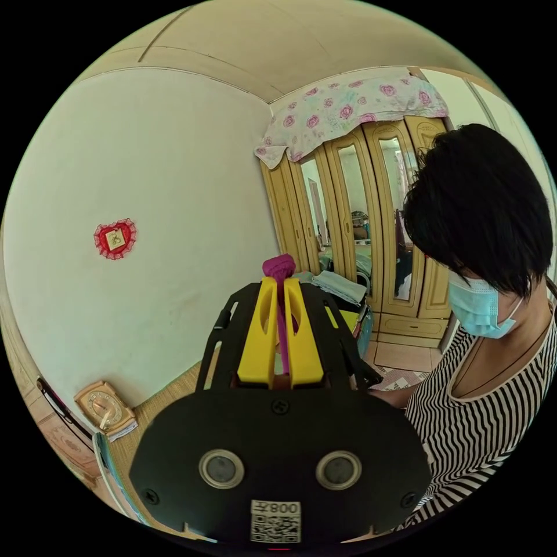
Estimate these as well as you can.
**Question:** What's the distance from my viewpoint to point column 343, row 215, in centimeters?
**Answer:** ~148.6 cm

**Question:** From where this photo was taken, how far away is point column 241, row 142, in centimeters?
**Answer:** ~148.1 cm

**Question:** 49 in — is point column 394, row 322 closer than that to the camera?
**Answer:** no

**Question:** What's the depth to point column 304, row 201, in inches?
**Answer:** ~64.2 in

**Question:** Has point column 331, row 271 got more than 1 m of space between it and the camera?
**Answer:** yes

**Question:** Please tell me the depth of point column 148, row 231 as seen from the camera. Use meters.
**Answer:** ~0.949 m

